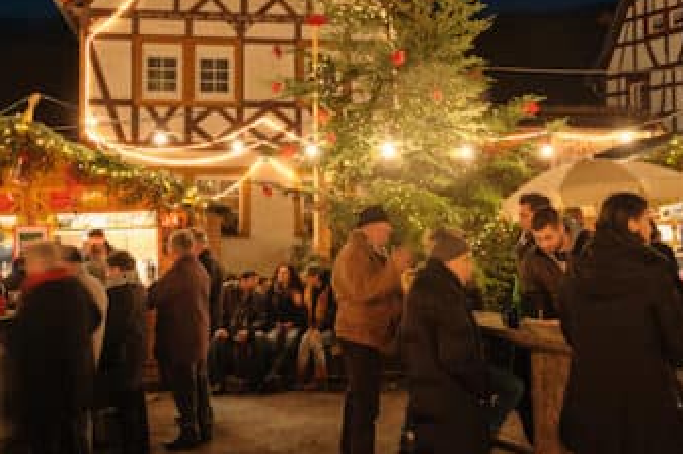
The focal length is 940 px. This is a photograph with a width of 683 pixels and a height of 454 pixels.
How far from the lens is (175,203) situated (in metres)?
12.7

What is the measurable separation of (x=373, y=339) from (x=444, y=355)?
68.6 inches

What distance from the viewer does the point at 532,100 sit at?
11.5 meters

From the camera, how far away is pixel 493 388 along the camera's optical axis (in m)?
5.52

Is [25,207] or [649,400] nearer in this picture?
[649,400]

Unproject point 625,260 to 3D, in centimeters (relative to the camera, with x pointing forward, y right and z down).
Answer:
(384, 118, 14)

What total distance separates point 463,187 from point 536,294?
5.67m

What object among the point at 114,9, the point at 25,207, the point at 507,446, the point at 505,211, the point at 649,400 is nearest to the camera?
the point at 649,400

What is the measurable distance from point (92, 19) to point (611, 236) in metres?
17.0

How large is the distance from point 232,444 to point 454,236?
361 centimetres

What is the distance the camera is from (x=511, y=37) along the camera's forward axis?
34.1 meters

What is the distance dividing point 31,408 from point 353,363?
2.05 meters

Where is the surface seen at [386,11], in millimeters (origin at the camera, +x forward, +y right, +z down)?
(11654, 564, -2732)

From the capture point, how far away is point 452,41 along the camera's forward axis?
11.1 meters

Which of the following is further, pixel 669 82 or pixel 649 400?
pixel 669 82

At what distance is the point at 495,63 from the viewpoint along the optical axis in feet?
106

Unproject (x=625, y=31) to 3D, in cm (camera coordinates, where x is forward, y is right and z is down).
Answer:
(2816, 878, -604)

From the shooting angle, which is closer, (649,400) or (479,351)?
(649,400)

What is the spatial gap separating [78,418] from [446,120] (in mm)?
5854

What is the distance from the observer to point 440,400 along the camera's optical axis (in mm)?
4595

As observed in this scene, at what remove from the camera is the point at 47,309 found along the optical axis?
607cm

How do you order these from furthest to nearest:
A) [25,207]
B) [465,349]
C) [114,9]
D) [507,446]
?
[114,9] → [25,207] → [507,446] → [465,349]

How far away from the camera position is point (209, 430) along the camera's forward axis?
7.77 metres
